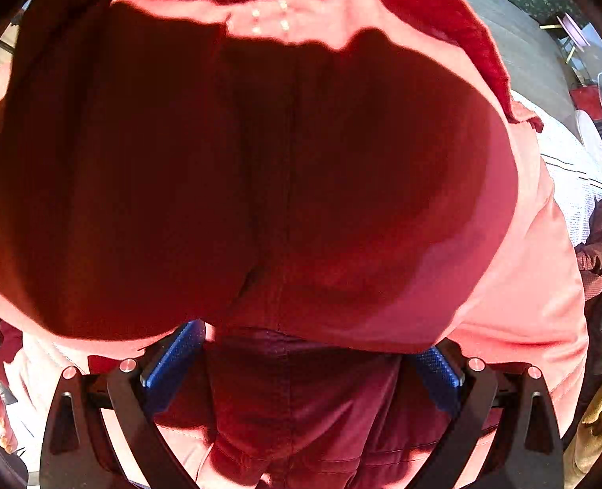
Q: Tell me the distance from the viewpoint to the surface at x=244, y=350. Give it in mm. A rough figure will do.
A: 107
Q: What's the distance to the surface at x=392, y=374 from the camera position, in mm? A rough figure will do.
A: 101
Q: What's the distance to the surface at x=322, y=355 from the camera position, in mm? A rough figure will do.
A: 106
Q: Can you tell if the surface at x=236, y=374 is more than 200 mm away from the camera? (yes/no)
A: no
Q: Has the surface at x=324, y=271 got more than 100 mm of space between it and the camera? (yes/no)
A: no
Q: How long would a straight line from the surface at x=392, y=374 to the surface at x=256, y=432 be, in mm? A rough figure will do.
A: 72
